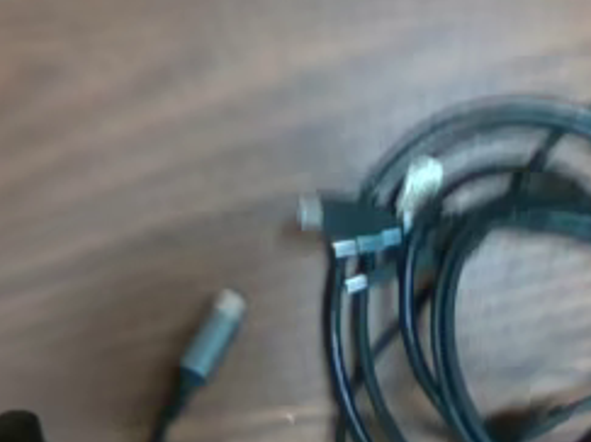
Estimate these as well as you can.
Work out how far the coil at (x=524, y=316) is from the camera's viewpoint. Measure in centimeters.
approximately 25.9 centimeters
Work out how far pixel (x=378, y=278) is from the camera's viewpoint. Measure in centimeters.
approximately 25.0 centimeters
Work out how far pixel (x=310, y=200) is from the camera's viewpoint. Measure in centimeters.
approximately 25.7 centimeters
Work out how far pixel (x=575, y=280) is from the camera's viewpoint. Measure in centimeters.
approximately 25.9 centimeters
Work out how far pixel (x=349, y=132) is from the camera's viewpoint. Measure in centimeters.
approximately 26.4 centimeters
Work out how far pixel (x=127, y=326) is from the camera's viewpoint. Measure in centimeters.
approximately 26.3 centimeters
